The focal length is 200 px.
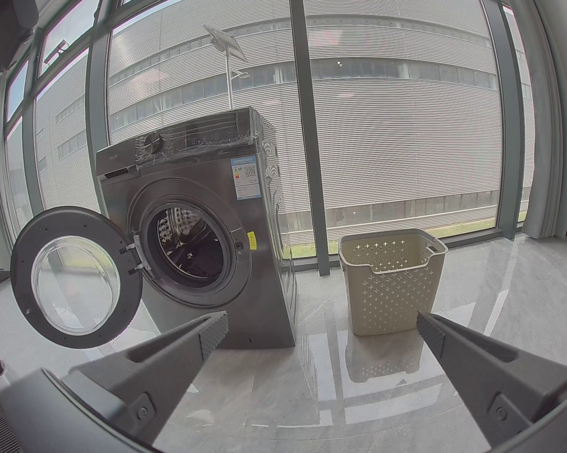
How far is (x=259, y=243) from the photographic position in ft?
1.905

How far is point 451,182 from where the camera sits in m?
1.026

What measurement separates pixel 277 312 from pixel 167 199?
0.496 metres

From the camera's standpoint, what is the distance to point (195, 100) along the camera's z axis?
1.067 m

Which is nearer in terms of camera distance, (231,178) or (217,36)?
(231,178)

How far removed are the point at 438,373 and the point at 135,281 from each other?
1.050 m

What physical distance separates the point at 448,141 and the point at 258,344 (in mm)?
1501

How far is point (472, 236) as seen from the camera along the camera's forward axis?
109.5 centimetres

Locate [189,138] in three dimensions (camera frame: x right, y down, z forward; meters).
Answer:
(-0.256, -0.229, 0.496)

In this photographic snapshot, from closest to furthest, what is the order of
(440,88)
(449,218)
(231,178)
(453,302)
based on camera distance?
(231,178) < (453,302) < (440,88) < (449,218)

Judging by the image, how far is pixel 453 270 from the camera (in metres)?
0.912

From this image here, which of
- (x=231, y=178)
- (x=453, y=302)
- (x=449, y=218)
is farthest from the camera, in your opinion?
(x=449, y=218)

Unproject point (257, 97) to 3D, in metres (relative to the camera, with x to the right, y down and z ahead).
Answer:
(-0.170, -0.722, 1.029)

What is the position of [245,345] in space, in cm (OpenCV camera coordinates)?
(-15.7, 46.1, 74.1)

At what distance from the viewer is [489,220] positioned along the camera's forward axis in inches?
42.94

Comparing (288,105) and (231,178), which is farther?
(288,105)

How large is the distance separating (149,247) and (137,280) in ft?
0.405

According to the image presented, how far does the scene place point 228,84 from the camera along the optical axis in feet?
3.264

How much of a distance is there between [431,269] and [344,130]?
82.0cm

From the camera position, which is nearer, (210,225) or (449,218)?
(210,225)

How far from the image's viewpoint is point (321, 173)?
99.0 cm

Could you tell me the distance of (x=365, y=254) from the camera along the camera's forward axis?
0.828 metres

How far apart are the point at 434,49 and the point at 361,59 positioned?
20.54 inches
